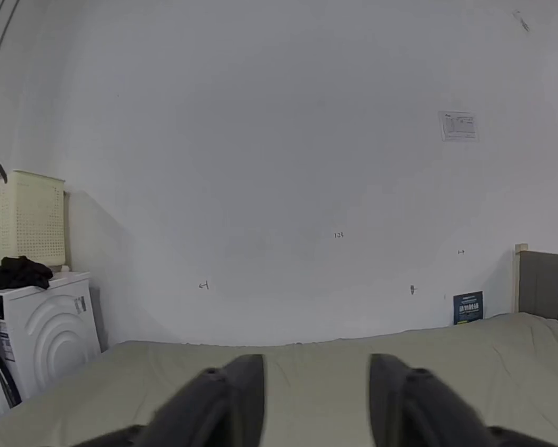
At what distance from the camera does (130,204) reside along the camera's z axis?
1438mm

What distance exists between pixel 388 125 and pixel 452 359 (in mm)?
1071

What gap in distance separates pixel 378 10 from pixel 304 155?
0.975 m

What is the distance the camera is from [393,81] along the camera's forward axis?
132.6 centimetres

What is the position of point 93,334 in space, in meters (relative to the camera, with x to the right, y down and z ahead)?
(-0.956, 0.547, 1.280)

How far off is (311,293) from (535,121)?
64.02 inches

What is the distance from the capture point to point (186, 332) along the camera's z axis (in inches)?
54.91

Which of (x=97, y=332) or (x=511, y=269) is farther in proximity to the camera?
(x=97, y=332)

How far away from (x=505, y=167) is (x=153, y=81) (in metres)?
1.958

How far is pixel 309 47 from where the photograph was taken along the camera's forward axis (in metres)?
1.368

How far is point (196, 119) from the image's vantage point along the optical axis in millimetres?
1413

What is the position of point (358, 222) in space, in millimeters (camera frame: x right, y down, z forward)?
(361, -4, 1333)

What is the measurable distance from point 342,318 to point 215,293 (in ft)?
2.007

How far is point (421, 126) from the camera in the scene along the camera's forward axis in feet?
4.300

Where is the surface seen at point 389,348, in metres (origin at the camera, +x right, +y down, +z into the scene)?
(0.433, 0.506, 1.076)

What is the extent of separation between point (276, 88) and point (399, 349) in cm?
130.4

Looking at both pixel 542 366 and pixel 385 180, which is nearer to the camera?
pixel 542 366

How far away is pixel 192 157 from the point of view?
141.0 cm

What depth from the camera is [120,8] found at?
4.893ft

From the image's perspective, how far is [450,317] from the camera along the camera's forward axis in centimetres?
127.9
